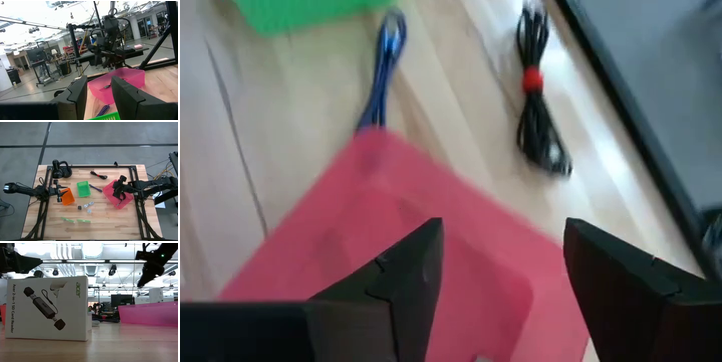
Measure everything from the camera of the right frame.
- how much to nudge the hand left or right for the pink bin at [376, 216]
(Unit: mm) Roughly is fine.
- 89 millimeters left
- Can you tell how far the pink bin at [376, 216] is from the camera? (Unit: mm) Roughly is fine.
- 247 millimeters
